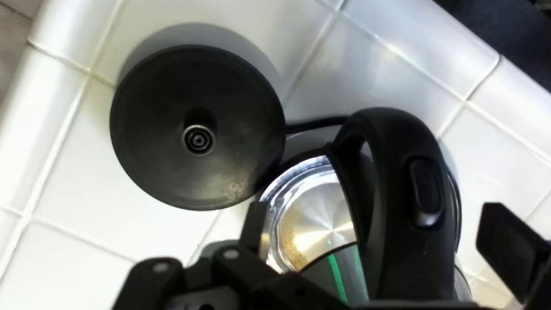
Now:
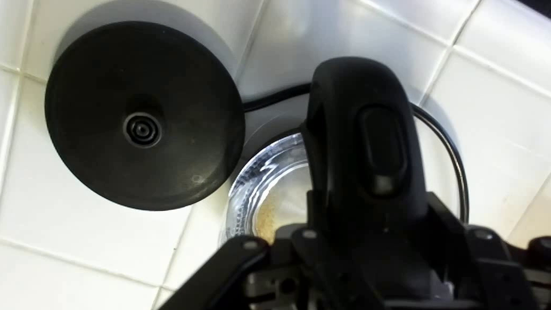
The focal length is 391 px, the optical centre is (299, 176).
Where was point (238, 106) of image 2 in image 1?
[281, 128]
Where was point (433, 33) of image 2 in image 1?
[451, 88]
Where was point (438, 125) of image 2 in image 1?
[445, 166]
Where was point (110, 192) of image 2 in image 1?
[155, 190]
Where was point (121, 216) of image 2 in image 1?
[157, 211]
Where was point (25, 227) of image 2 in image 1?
[64, 211]
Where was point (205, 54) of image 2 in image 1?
[263, 81]
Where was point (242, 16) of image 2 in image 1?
[296, 52]
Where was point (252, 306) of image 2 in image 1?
on the gripper
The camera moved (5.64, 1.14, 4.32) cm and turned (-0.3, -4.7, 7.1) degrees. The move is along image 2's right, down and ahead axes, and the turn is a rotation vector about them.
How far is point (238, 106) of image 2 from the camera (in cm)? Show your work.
In image 1: (281, 128)
Lens distortion: small
Corrected for the turn = (281, 128) rotated by (0.3, 4.7, -7.1) degrees = (307, 127)
Disparity in x = 307 - 238 = 69 px
Pixels from centre = 307 - 299 = 8 px
Depth = (focal length × move right - pixels from centre × move ahead) / disparity = (391 × 5.64 - 8 × 4.32) / 69 = (2205.24 - 34.56) / 69 = 2170.68 / 69 = 31.5 cm
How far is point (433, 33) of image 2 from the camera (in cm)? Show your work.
In image 1: (451, 88)
Lens distortion: small
Corrected for the turn = (451, 88) rotated by (0.3, 4.7, -7.1) degrees = (477, 62)
Disparity in x = 477 - 433 = 44 px
Pixels from centre = 477 - 299 = 178 px
Depth = (focal length × move right - pixels from centre × move ahead) / disparity = (391 × 5.64 - 178 × 4.32) / 44 = (2205.24 - 768.96) / 44 = 1436.28 / 44 = 32.6 cm
